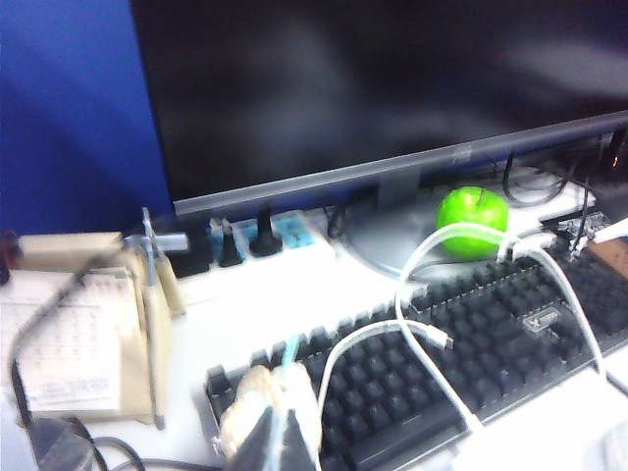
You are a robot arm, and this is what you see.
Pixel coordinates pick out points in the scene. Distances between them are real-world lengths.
Going straight from pixel x=199, y=240 to pixel x=72, y=172 covers 6.5 inches.
Of the pair the teal beak at x=290, y=351 and pixel x=72, y=172, the one farther out is pixel x=72, y=172.
distance from pixel x=71, y=89 to the teal beak at x=290, y=351 is roughly 13.1 inches
From the lens, pixel x=62, y=165 is about 18.7 inches away.
In this image, the depth of pixel x=199, y=240 is roughly 17.9 inches.
